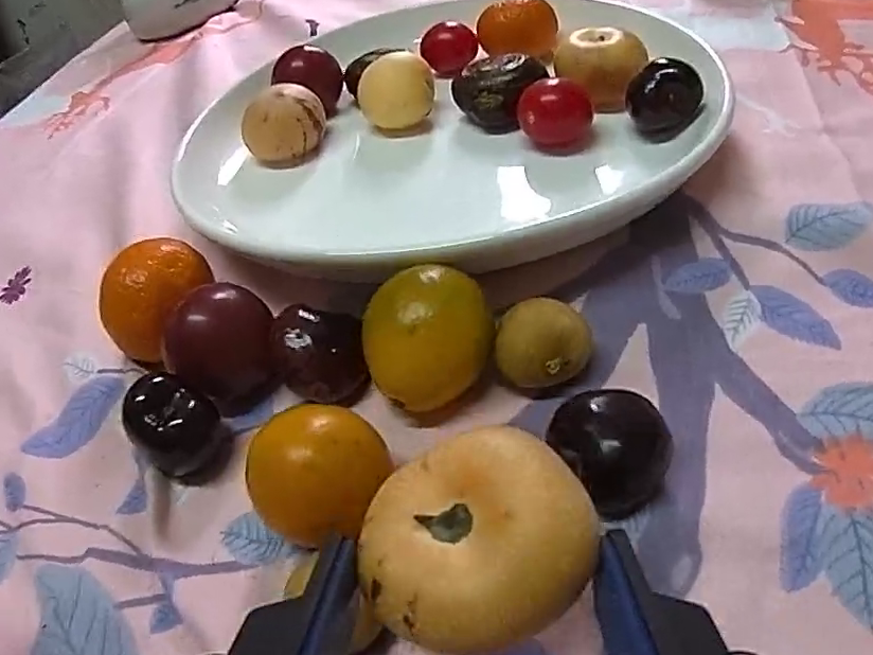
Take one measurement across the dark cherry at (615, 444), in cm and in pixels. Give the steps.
Physical size ≈ 3.2 cm
Opposite edges: (579, 395), (655, 497)
Size in the image = √((655 − 579)² + (497 − 395)²) = 127 px
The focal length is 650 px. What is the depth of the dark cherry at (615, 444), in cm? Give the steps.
Distance from the camera = focal length × physical size / size in the image = 650 × 3.2 / 127 = 16.4 cm
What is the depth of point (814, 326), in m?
0.193
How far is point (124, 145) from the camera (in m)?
0.371
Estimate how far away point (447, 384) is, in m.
0.182
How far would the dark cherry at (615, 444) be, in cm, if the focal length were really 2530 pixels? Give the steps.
Distance from the camera = focal length × physical size / size in the image = 2530 × 3.2 / 127 = 63.7 cm
